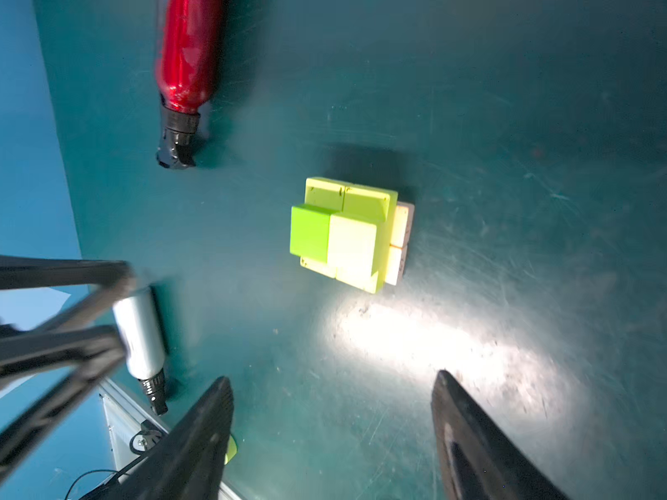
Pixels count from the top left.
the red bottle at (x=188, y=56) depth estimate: 20.8 centimeters
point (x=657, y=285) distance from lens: 13.7 centimeters
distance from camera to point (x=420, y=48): 15.9 centimeters
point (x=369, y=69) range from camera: 17.7 centimeters
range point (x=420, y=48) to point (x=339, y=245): 11.8 centimeters
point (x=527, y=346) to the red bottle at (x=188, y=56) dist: 30.1 centimeters
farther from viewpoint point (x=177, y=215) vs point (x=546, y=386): point (x=177, y=215)
